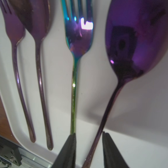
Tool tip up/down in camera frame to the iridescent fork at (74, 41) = up
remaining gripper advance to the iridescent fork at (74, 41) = 0.7 in
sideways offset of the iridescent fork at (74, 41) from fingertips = left 0.3 in
